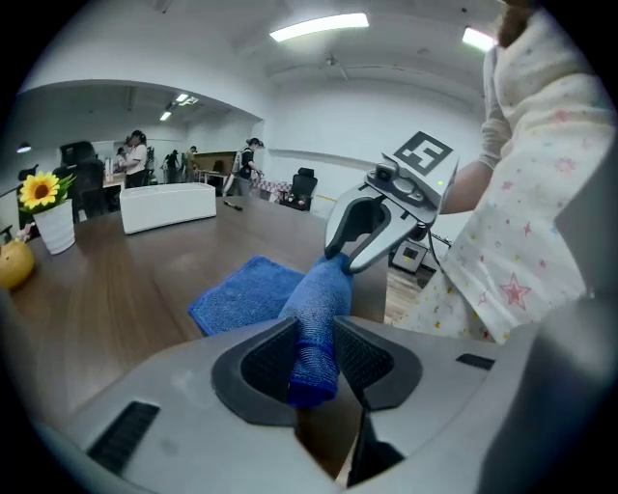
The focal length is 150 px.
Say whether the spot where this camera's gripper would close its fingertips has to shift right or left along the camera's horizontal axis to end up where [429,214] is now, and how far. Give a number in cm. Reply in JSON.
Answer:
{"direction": "right", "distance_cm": 12.6}

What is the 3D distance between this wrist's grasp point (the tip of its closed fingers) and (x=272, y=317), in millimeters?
67

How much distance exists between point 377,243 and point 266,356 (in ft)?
0.470

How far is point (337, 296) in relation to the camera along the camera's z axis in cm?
13.0

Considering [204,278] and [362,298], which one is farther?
[362,298]

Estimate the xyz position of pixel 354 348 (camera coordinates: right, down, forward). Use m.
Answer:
(0.027, 0.064, 0.079)

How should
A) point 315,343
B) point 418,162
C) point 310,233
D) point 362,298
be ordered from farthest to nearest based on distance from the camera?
point 310,233 → point 362,298 → point 418,162 → point 315,343

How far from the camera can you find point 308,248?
1.075 ft

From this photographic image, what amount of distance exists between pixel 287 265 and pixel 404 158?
0.230 m

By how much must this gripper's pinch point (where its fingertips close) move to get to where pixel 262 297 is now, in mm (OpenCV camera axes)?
(-70, 9, 60)

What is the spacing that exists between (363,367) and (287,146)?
11.185 ft

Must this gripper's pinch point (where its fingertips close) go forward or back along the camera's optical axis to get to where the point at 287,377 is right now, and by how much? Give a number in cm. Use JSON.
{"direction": "back", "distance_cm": 2.8}

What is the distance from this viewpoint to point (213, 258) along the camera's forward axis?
8.59 inches

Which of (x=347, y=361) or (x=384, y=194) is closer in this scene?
(x=347, y=361)

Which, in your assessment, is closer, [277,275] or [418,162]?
[418,162]

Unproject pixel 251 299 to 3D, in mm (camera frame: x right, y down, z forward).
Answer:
(-73, 63, 162)

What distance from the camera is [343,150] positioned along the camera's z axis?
2.267 meters

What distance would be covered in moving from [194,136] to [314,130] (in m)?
4.732

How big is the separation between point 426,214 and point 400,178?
5.4 centimetres

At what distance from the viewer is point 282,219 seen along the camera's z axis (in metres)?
0.494

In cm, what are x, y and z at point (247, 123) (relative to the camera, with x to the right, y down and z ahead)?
(-155.2, -297.4, 272.2)

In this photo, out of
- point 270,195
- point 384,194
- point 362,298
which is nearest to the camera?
point 384,194

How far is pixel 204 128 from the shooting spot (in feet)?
10.847

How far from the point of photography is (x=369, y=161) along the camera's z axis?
2154 mm

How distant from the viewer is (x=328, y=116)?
83.19 inches

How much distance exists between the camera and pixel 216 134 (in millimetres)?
3179

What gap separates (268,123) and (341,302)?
3.861m
